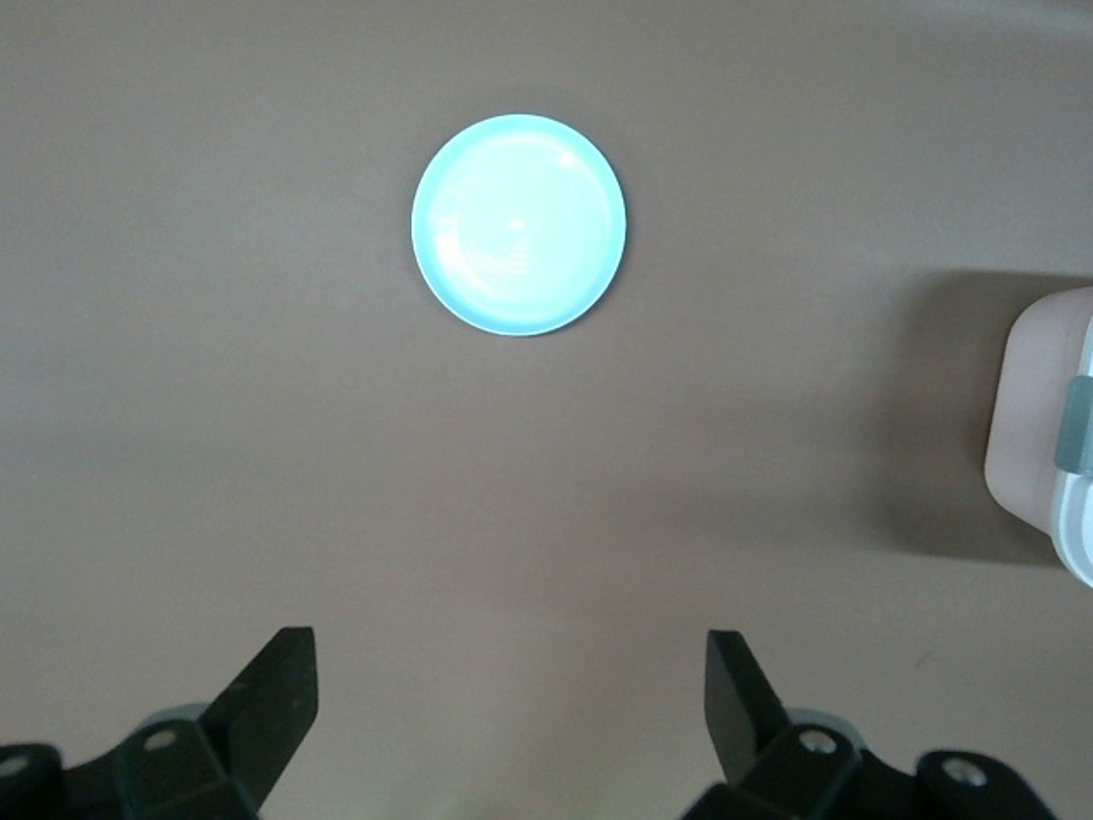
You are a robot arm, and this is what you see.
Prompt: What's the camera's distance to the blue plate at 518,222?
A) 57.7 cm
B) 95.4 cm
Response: A

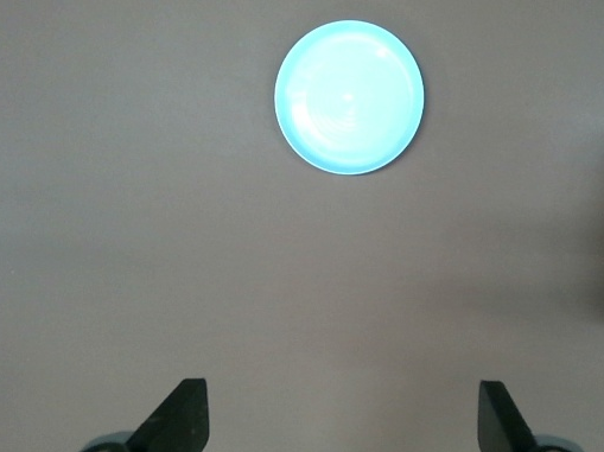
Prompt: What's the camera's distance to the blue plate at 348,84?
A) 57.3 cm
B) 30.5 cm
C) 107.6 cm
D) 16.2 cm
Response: A

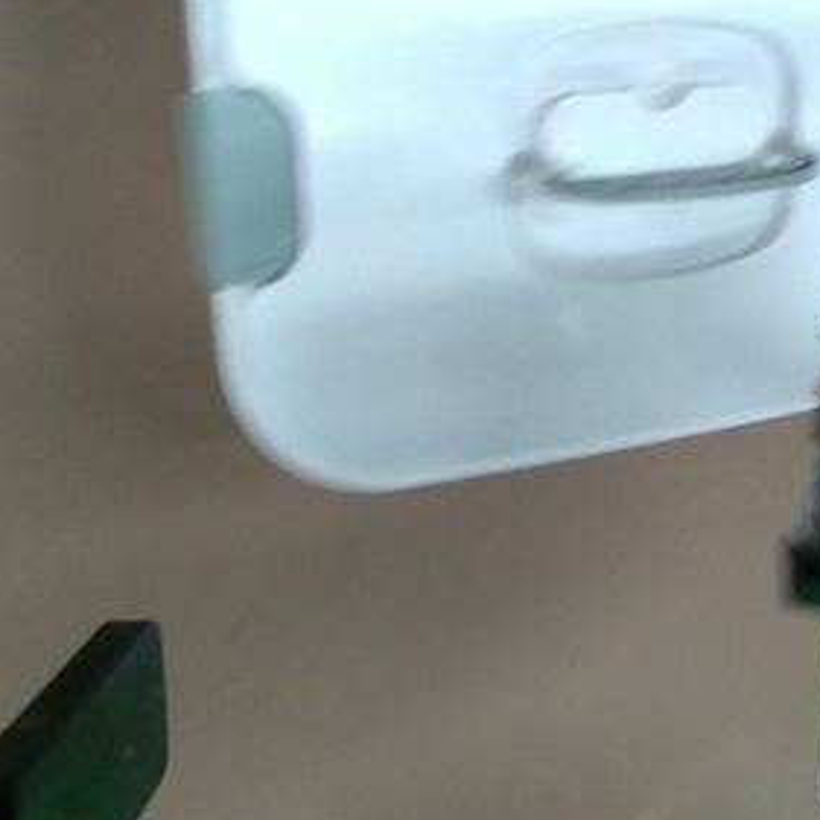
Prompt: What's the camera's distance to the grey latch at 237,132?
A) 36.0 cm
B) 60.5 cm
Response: A

